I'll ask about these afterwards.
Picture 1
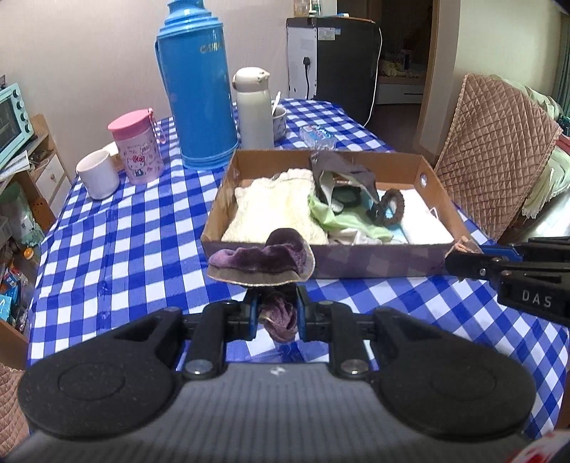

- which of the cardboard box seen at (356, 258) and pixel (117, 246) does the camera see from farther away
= pixel (117, 246)
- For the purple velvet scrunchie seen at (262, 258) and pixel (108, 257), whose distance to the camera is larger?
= pixel (108, 257)
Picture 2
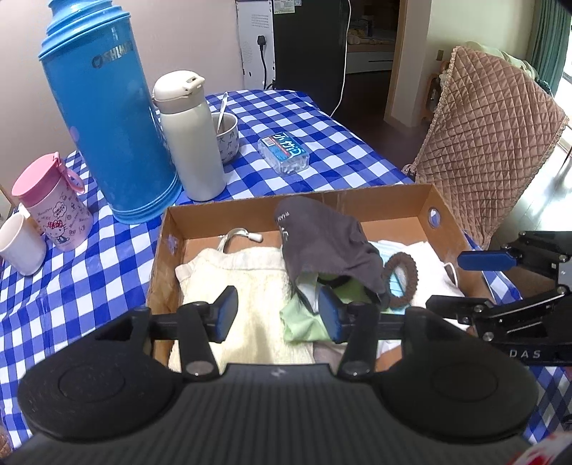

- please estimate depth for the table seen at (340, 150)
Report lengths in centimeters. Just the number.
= 46.0
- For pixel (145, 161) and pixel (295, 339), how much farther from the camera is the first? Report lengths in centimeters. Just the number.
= 13.3
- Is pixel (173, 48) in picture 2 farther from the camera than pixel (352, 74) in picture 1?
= nope
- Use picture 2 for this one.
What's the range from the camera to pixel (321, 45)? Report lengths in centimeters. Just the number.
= 74.0
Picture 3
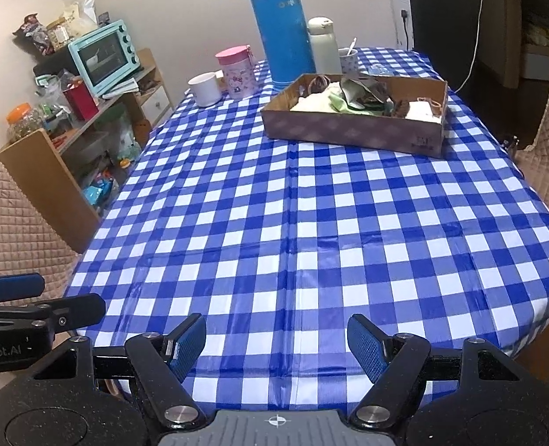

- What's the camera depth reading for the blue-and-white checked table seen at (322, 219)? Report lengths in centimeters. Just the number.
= 45.2
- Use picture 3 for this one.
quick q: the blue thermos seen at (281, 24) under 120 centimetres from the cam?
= yep
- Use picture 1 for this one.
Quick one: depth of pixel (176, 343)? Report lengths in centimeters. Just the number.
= 8.3
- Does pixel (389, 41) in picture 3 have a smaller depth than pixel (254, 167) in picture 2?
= nope
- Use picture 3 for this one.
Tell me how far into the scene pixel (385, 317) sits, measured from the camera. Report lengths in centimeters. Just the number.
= 32.4
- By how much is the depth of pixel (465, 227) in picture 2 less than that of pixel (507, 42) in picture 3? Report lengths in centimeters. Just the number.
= 121.2
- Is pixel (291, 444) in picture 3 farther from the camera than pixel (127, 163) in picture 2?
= nope
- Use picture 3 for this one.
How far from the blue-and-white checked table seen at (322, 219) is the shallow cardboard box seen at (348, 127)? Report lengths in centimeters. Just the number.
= 19.7
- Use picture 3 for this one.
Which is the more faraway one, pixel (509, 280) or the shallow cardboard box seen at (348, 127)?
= shallow cardboard box seen at (348, 127)
